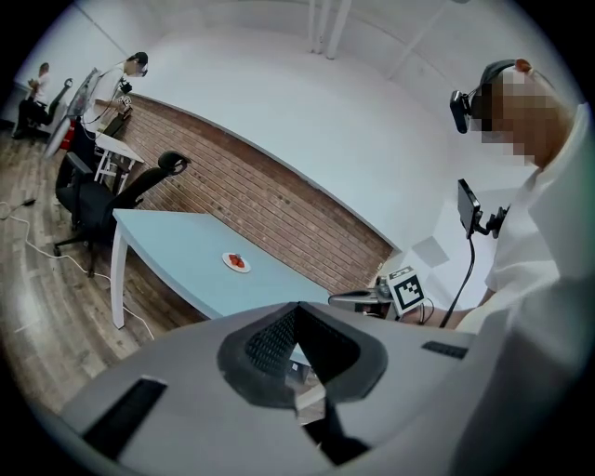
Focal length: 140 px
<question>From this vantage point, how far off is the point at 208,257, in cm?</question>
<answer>Close to 55.1 centimetres.</answer>
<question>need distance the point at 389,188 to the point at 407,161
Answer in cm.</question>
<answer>They're about 34.8 centimetres apart.</answer>
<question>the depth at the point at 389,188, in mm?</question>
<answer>The point at 389,188 sits about 1002 millimetres away.</answer>
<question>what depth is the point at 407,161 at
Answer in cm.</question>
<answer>Roughly 96.3 centimetres.</answer>
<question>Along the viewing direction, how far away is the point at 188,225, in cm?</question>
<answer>The depth is 66.3 centimetres.</answer>
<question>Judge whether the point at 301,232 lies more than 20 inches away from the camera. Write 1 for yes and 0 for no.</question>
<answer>1</answer>
